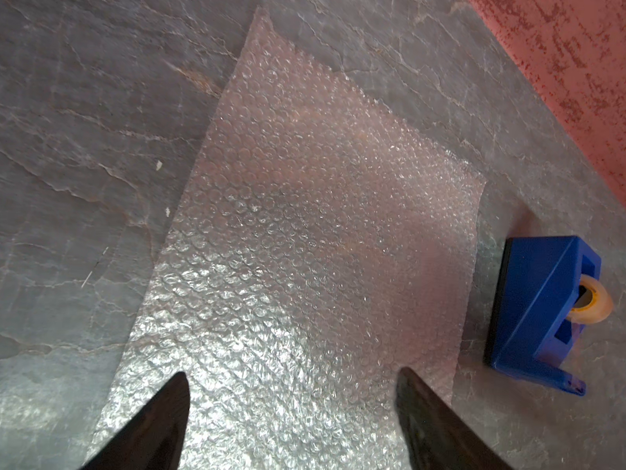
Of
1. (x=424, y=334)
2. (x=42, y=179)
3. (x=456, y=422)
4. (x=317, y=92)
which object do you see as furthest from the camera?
(x=424, y=334)

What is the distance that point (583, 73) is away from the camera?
0.401m

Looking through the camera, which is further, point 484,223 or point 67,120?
point 484,223

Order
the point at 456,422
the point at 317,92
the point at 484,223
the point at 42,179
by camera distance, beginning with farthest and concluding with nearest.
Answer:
the point at 484,223
the point at 317,92
the point at 42,179
the point at 456,422

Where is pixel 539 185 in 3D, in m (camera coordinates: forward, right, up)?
(0.409, 0.328, 0.068)

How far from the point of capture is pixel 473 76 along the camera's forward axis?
344mm

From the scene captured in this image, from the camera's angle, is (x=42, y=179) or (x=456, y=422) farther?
(x=42, y=179)

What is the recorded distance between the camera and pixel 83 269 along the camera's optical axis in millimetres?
145

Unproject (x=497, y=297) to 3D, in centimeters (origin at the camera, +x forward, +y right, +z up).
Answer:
(33.8, 22.2, -7.1)

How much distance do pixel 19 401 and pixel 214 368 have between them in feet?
0.329

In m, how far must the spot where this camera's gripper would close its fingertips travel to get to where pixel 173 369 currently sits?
0.113

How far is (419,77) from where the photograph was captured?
0.969 ft

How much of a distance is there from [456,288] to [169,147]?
0.308m

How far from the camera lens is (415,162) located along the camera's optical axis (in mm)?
284

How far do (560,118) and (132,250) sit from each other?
0.609 meters

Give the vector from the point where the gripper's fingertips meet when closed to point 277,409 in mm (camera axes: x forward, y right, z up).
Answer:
(101, -20, -72)

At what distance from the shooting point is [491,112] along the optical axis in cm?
35.8

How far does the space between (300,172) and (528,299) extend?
0.290 m

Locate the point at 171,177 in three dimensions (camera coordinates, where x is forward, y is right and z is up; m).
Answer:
(0.170, -0.096, 0.036)

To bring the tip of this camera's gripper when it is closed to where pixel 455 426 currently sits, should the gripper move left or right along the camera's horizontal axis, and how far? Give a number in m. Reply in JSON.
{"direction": "right", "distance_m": 0.043}

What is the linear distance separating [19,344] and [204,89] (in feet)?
0.591

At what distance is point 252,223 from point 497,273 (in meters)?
0.317

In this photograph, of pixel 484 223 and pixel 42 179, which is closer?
pixel 42 179

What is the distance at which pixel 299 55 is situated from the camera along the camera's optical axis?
0.222 m

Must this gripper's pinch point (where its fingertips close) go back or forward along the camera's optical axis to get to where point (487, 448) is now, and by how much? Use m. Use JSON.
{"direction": "back", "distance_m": 0.030}

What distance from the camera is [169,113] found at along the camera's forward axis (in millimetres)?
171

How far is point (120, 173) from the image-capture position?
6.12 inches
